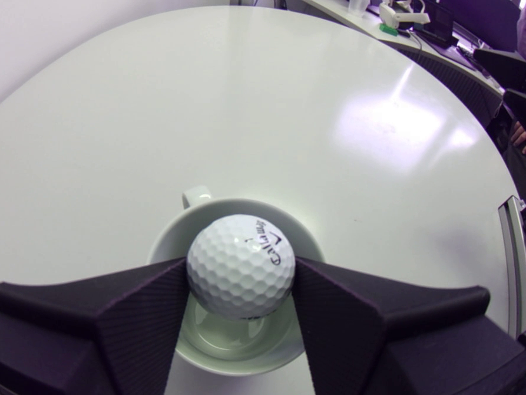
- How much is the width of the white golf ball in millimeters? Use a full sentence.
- Width-wise, the white golf ball comes in at 48 millimeters.
